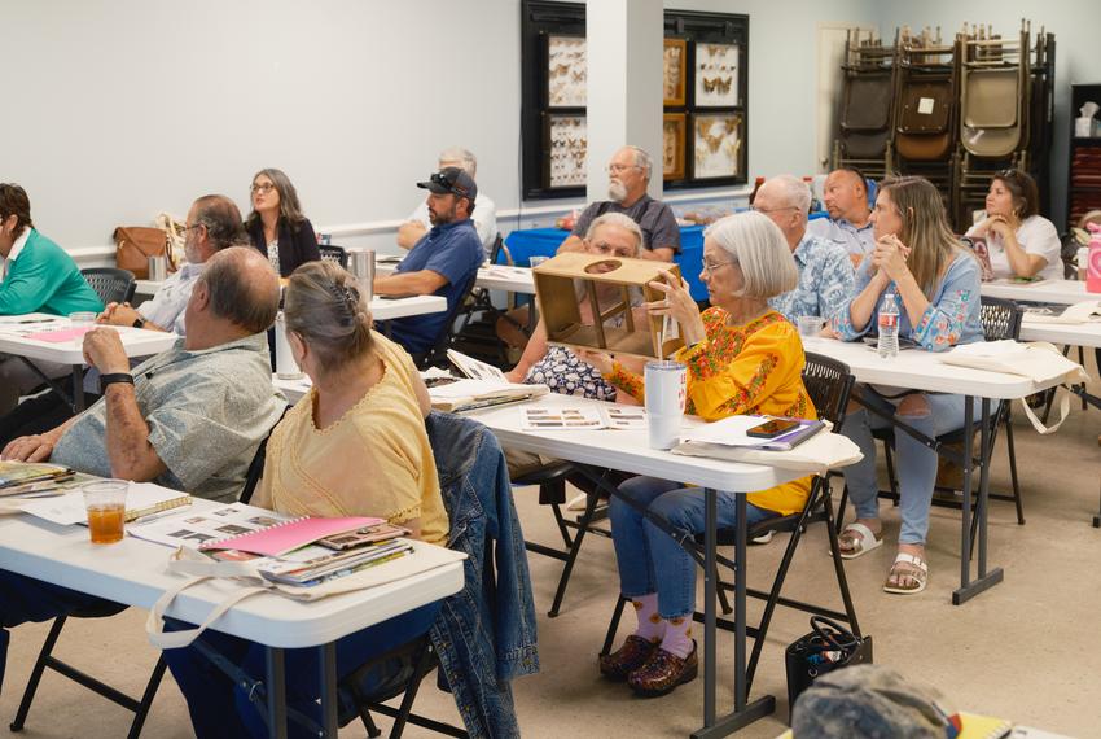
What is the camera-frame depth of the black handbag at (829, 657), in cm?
323.2
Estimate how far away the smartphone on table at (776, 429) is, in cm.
319.3
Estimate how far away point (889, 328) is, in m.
4.410
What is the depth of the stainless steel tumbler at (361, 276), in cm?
555.5
